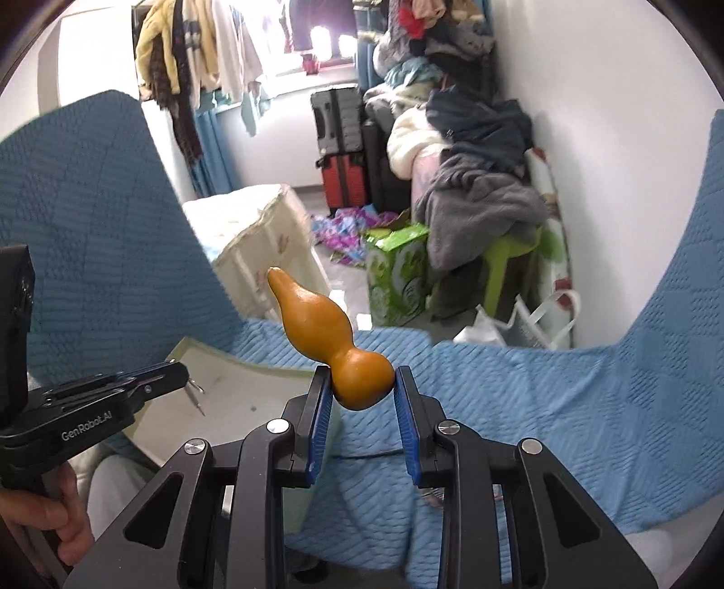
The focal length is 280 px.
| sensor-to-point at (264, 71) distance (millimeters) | 1018 |
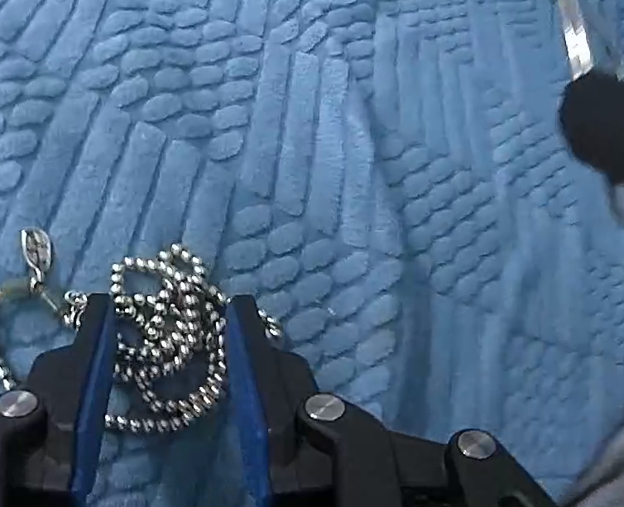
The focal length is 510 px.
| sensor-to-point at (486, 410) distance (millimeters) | 171 |
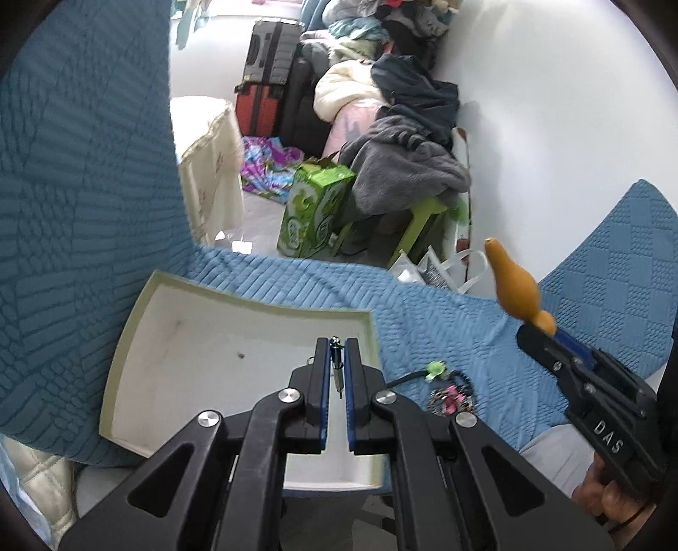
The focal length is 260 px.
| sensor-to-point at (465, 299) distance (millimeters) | 491 |
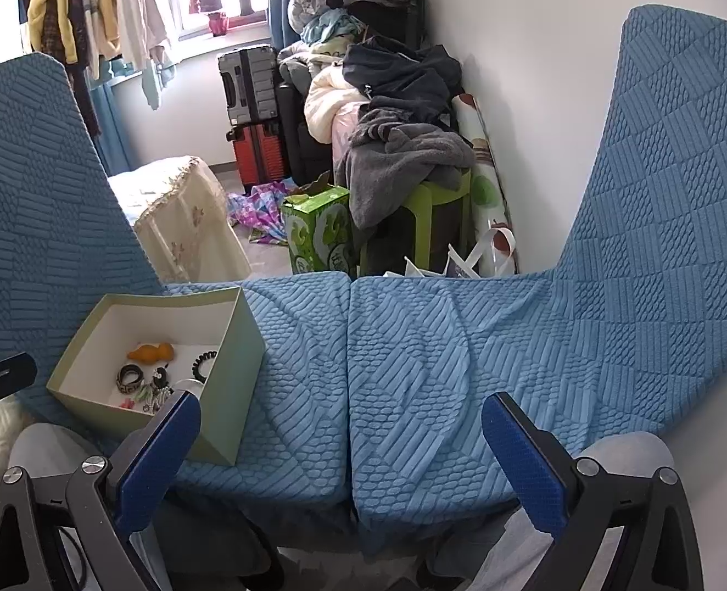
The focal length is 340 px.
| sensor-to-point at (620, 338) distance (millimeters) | 363 |
